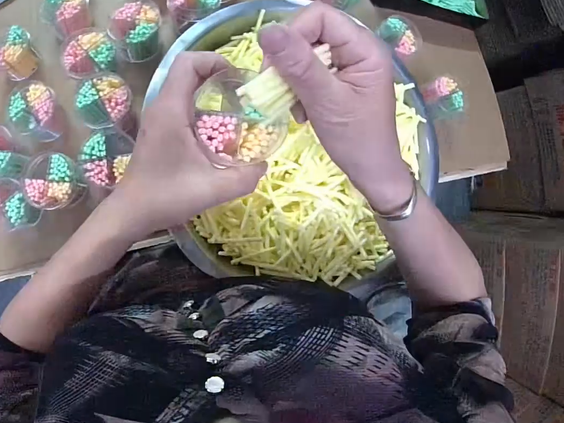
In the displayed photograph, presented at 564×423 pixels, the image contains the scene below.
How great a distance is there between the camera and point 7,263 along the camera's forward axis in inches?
11.91

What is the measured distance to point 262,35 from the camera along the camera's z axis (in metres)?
0.143

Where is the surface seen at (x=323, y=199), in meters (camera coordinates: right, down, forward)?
(0.041, -0.012, 0.324)

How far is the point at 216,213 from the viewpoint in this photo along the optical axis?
323 mm

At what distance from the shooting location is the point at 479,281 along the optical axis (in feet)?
0.919

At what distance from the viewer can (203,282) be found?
0.279 metres

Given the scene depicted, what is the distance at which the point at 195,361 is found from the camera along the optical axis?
0.585ft

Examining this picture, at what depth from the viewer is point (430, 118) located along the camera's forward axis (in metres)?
0.379

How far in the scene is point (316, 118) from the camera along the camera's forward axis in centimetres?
16.9

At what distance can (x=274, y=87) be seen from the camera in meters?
0.170
